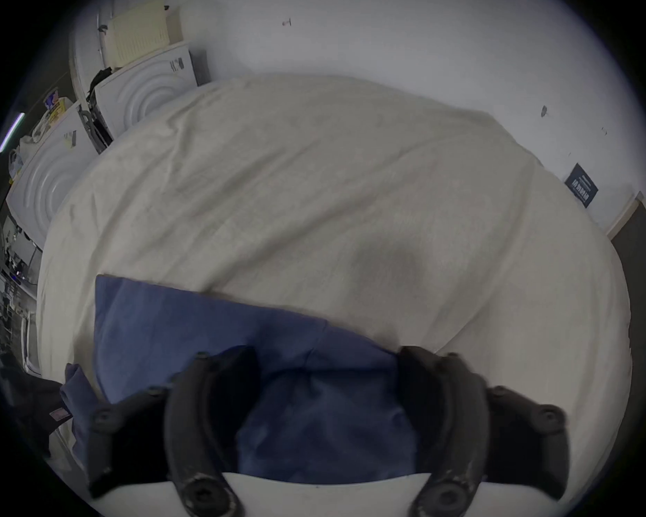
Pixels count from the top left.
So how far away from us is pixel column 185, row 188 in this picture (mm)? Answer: 157 millimetres
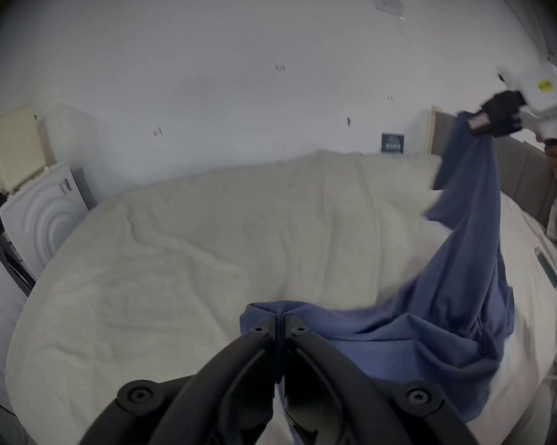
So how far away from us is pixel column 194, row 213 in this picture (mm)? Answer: 542 millimetres
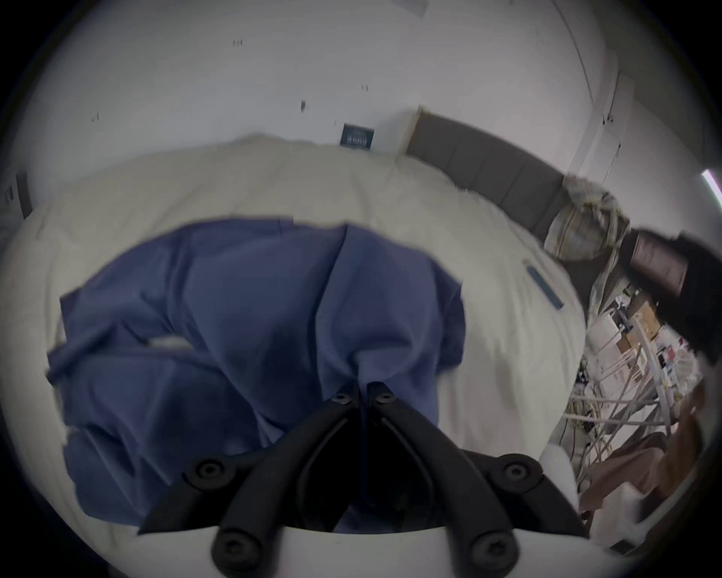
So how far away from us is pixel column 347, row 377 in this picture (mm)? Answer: 115 millimetres
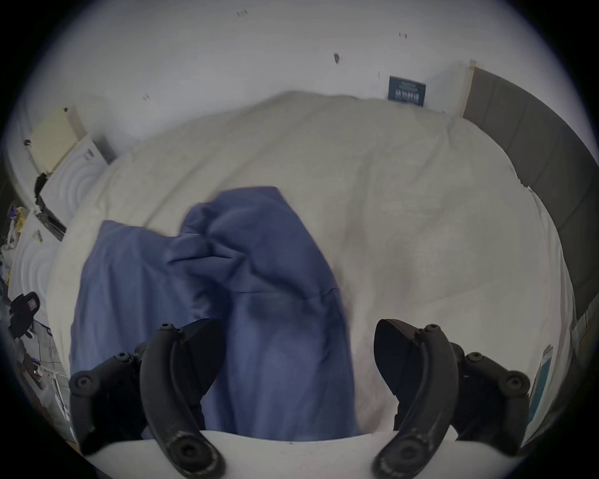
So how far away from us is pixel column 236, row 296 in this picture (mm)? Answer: 162 millimetres
